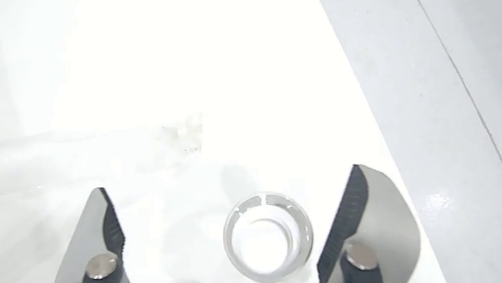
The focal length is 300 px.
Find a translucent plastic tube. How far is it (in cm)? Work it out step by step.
Location: (46, 160)
Endpoints: (20, 139), (27, 191)
Size in pixels = √((27 − 20)² + (191 − 139)²) = 52 px
True size ≈ 4.8 cm
Distance = focal length × true size / size in pixels = 300 × 4.8 / 52 = 27.7 cm
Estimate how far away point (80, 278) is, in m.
0.09
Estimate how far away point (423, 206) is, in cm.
78.4
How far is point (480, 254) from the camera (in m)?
0.75
